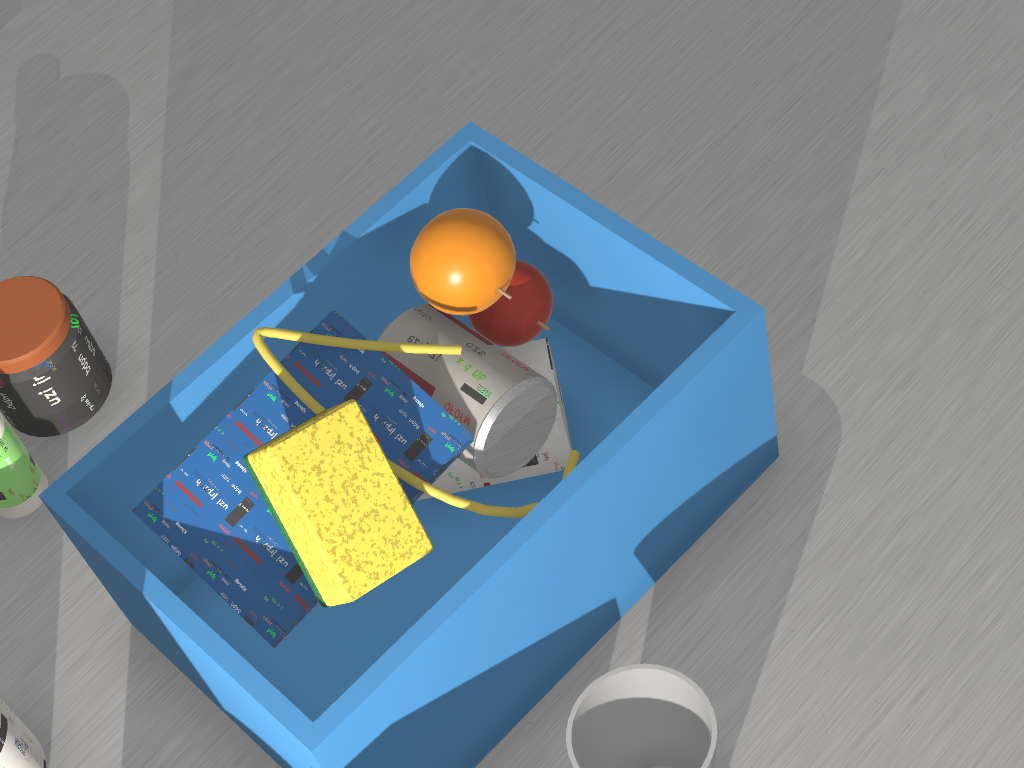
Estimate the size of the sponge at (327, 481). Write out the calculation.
Physical size ≈ 10.4 cm
Opposite edges: (297, 426), (381, 582)
Size in pixels = √((381 - 297)² + (582 - 426)²) = 177 px
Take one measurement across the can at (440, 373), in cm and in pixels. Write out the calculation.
Physical size ≈ 12.6 cm
Opposite edges: (383, 332), (541, 446)
Size in pixels = √((541 - 383)² + (446 - 332)²) = 195 px
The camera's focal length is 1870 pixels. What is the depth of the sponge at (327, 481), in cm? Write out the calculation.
Distance = focal length · physical size / size in pixels = 1870 · 10.4 / 177 = 109.9 cm
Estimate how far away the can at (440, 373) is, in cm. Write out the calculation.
Distance = focal length · physical size / size in pixels = 1870 · 12.6 / 195 = 120.8 cm
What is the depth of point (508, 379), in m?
1.168
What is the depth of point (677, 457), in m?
1.159
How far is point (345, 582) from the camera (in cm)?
107.8
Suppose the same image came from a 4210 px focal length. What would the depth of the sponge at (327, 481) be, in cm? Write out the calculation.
Distance = focal length · physical size / size in pixels = 4210 · 10.4 / 177 = 247.4 cm
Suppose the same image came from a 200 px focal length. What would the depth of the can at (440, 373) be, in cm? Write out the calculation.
Distance = focal length · physical size / size in pixels = 200 · 12.6 / 195 = 12.9 cm
